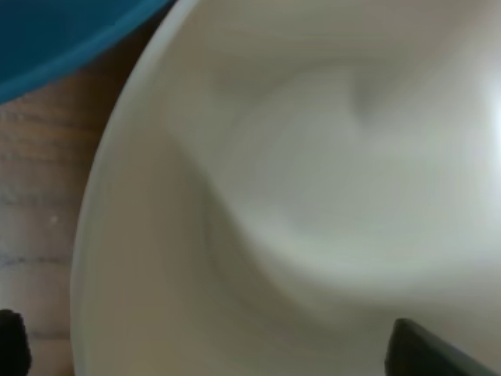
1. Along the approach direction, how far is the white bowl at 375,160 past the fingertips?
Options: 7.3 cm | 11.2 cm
7.3 cm
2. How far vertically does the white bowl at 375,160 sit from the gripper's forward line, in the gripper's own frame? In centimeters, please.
up by 1.5 cm
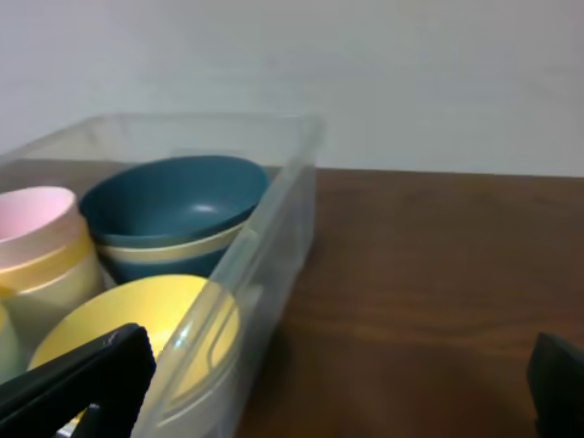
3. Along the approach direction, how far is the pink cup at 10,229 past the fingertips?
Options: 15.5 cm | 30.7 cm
15.5 cm
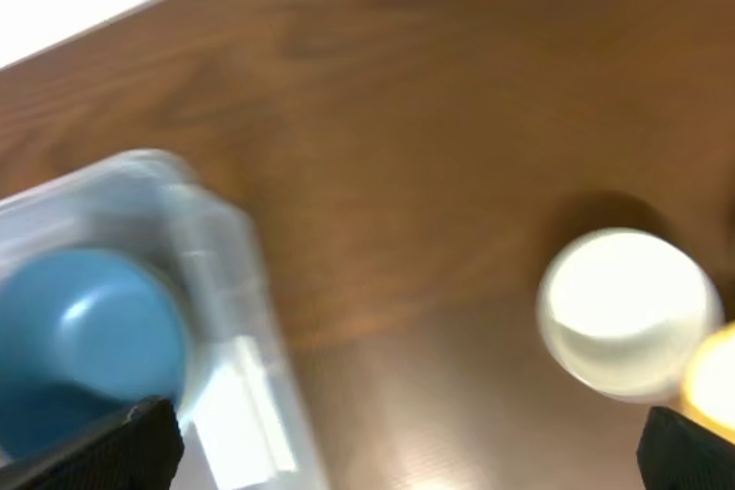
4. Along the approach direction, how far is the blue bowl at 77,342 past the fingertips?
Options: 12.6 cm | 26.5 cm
26.5 cm
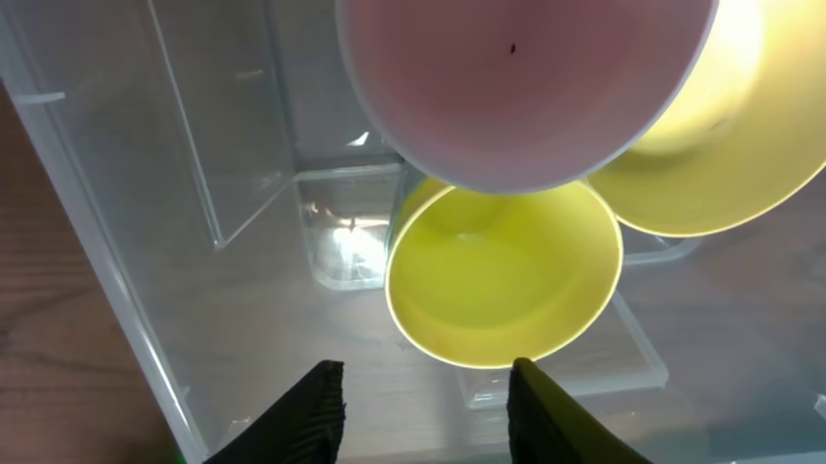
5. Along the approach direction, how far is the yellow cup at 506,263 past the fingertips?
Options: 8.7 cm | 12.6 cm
8.7 cm
